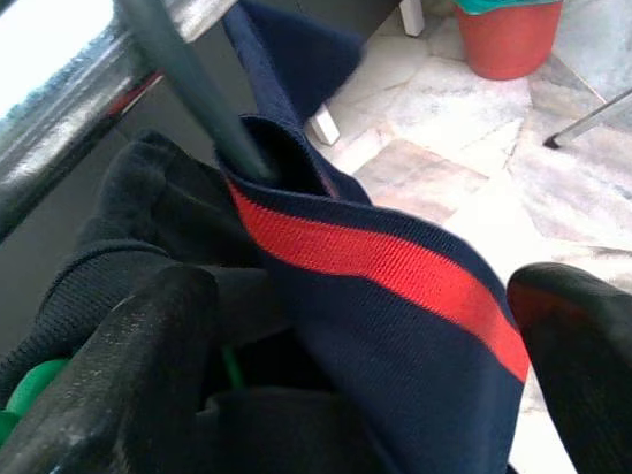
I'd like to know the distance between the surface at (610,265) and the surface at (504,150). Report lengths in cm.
29.3 centimeters
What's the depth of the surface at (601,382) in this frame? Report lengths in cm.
6.7 centimeters
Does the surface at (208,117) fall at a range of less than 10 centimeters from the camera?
yes
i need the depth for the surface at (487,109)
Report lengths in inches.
37.7 inches
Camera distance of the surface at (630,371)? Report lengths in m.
0.061 meters
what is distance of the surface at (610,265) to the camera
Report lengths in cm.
75.6 centimeters
